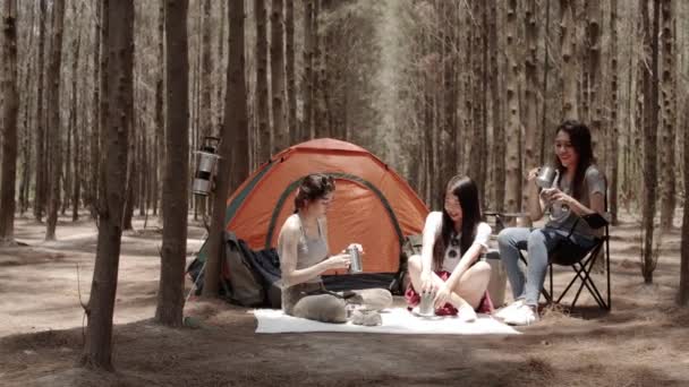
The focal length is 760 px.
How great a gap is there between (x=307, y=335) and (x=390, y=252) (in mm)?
2974

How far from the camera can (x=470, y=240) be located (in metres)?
6.63

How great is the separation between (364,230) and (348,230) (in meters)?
0.18

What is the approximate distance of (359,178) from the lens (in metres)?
8.80

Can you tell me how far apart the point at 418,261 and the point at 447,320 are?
1.82 feet

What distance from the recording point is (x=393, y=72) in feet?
116

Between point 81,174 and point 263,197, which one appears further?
point 81,174

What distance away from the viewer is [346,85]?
1009 inches

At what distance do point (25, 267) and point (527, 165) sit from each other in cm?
763

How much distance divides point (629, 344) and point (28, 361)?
12.6 feet

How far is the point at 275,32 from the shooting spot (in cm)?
1516

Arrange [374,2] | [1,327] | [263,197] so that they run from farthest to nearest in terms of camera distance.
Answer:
[374,2], [263,197], [1,327]

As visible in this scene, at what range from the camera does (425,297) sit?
6477 mm

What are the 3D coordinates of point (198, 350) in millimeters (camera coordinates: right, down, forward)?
(-957, 1031, 5016)

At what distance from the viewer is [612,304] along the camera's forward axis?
23.4ft

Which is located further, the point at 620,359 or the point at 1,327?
the point at 1,327

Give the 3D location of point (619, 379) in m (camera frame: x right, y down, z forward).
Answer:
(1.52, 1.03, 4.22)

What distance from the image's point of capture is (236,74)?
704cm

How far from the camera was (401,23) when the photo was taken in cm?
3048

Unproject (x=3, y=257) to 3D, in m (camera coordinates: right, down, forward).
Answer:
(-5.23, 0.98, 11.73)

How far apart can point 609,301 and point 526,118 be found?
5700mm

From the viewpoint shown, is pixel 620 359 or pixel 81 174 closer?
pixel 620 359

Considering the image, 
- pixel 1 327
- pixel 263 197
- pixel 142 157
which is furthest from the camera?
pixel 142 157
